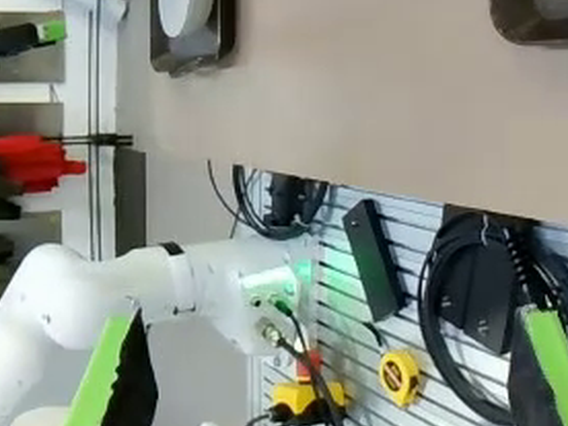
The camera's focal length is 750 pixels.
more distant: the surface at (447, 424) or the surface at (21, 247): the surface at (21, 247)
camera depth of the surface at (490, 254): 0.74 m
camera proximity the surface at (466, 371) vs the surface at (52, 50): the surface at (466, 371)
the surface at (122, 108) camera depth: 4.34 m
